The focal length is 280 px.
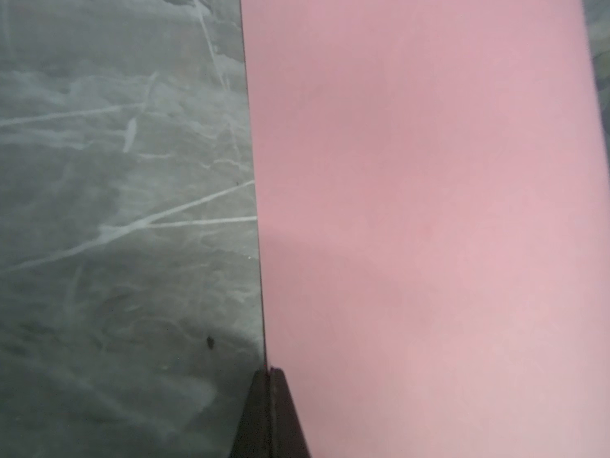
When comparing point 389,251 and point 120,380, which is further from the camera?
point 389,251

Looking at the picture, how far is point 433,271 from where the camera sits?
0.377ft

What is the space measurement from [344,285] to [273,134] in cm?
6.0

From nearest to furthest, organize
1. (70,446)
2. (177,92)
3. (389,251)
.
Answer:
(70,446)
(177,92)
(389,251)

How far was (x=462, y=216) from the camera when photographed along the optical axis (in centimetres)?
11.9

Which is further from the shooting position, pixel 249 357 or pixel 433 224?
pixel 433 224

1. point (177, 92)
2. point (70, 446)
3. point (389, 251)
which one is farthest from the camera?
point (389, 251)

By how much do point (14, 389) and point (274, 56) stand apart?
129mm

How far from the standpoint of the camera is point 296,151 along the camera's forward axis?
105 mm

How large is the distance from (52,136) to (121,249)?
37mm

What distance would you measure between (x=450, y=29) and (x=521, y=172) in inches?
2.59

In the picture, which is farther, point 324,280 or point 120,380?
point 324,280

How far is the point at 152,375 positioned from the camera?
80 mm

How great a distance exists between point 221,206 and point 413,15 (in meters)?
0.112

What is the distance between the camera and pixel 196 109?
0.307ft

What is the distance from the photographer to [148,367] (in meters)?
0.080

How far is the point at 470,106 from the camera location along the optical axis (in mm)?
126

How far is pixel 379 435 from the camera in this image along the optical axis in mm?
111

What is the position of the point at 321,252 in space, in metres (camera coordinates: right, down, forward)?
(0.005, 0.008, 0.106)

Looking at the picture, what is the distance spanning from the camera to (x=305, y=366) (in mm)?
102

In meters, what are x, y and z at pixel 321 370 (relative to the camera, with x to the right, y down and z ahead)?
(0.005, 0.049, 0.104)

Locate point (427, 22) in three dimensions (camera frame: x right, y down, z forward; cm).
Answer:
(5.2, -8.3, 12.4)

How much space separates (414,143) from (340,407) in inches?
3.98
